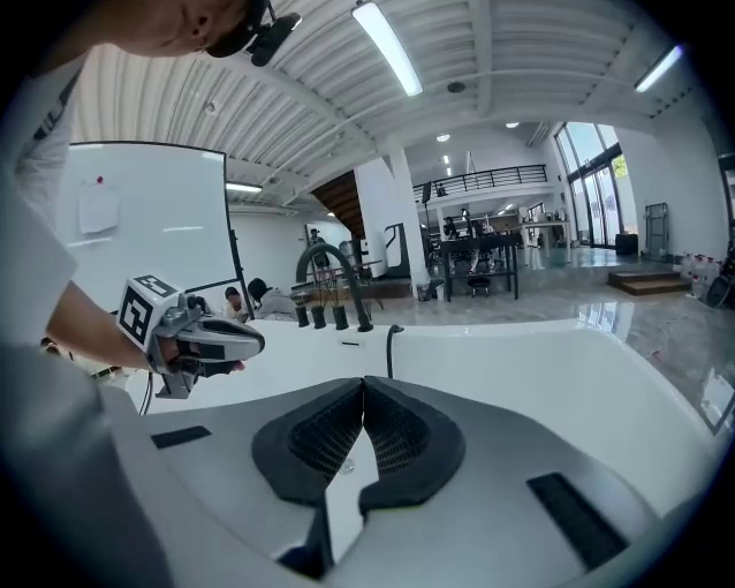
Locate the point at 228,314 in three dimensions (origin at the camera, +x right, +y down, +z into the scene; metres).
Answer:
(-1.800, 0.269, 1.895)

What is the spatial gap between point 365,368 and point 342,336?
0.419 ft

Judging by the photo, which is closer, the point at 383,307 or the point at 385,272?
the point at 383,307

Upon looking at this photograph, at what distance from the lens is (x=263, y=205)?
3.767 meters

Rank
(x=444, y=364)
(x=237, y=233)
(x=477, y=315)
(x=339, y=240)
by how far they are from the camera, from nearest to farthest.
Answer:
(x=444, y=364) < (x=477, y=315) < (x=237, y=233) < (x=339, y=240)

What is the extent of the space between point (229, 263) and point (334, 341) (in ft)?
2.909

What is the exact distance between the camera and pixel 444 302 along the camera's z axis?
243.2 centimetres

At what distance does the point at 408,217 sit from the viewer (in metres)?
2.716

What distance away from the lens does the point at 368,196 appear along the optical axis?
325.1 cm

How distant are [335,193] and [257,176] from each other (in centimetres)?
189.4

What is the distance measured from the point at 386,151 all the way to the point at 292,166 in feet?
6.122

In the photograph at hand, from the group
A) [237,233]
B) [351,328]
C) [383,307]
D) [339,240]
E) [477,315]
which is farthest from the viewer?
[339,240]

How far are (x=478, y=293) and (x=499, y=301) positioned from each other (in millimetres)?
483

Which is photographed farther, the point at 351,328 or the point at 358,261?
the point at 358,261

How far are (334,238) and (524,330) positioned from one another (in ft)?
18.269

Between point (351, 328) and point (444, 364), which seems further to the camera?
point (351, 328)

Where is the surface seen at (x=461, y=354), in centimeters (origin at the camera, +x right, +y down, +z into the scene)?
(24.1, 15.6, 40.4)

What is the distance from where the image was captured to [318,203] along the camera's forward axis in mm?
4700

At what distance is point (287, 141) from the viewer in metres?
2.059

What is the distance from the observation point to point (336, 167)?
2.959 meters

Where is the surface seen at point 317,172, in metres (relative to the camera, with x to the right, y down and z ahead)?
(-1.074, -2.618, 3.202)

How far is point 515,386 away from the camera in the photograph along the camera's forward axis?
1.126ft

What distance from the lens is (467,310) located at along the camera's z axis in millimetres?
1984
